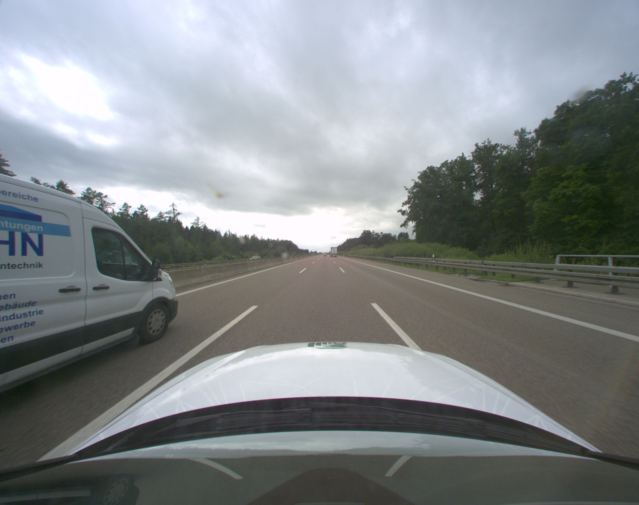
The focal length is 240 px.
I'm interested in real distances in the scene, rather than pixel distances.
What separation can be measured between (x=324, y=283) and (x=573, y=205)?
31874mm

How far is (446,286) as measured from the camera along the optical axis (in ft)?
33.7

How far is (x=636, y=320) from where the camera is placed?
16.9 ft

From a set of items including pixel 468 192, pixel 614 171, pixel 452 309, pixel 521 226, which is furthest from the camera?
pixel 468 192

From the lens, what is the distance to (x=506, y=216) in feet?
125

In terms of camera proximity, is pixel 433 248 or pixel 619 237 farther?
pixel 433 248

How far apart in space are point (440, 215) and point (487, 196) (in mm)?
9958

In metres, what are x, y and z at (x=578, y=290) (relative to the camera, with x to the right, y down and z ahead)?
(8.82, 1.33, 8.27)

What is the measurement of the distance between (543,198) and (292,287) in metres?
33.2

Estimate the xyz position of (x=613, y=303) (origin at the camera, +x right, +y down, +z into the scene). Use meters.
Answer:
(8.08, 1.45, 6.66)

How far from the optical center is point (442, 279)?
42.8ft

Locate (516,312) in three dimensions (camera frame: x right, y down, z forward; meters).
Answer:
(4.73, 1.49, 5.87)

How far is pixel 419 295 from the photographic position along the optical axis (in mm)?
8477

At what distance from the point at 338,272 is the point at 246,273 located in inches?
295

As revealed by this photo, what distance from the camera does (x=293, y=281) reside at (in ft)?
43.6

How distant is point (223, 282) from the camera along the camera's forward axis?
43.1 feet

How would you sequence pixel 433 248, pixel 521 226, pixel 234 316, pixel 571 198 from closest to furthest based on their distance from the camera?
pixel 234 316 < pixel 571 198 < pixel 433 248 < pixel 521 226

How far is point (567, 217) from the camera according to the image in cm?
2682

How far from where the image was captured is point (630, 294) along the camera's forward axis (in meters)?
7.20

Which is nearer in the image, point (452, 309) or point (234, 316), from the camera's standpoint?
point (234, 316)

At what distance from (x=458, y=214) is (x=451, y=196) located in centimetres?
808

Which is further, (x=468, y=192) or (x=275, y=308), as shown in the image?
(x=468, y=192)

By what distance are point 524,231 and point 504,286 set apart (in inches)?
1442
